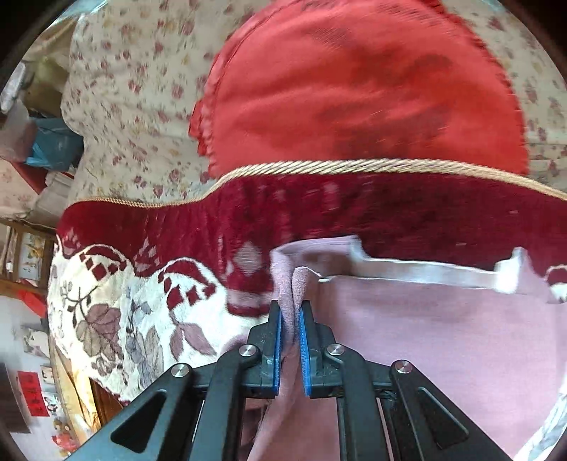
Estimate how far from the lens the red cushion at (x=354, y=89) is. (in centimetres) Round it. around 12 cm
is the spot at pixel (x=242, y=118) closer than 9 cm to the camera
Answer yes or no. no
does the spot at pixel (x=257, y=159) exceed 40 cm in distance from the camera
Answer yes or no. no
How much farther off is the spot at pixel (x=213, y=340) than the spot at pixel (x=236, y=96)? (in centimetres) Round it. around 6 cm
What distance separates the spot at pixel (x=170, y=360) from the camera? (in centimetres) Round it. around 23 cm
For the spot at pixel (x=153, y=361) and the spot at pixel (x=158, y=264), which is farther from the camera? the spot at pixel (x=158, y=264)
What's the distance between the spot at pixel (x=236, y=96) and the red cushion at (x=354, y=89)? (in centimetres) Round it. around 10 cm
